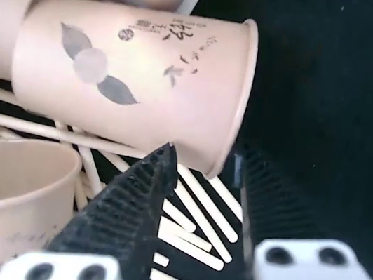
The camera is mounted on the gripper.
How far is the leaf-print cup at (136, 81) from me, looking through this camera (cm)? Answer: It's 13.0 cm away.
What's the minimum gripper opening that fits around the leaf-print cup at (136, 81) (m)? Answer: My estimate is 0.062 m.
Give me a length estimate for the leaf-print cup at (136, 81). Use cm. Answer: 9.7 cm end to end.
